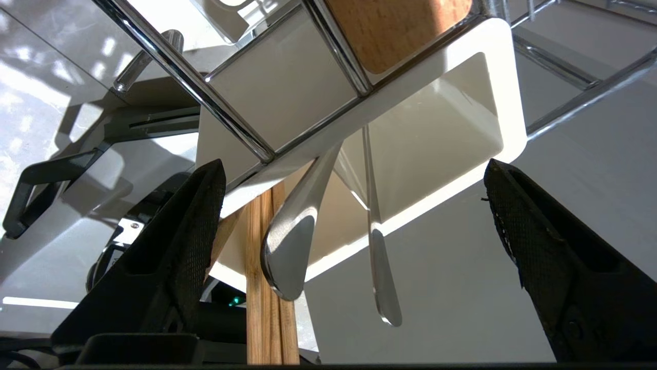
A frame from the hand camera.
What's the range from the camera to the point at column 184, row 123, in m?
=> The depth is 0.465 meters.
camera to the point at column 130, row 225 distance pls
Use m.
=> Roughly 0.503 meters.
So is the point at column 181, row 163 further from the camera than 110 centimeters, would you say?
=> No.
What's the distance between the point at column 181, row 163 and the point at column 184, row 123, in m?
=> Approximately 0.058 meters.
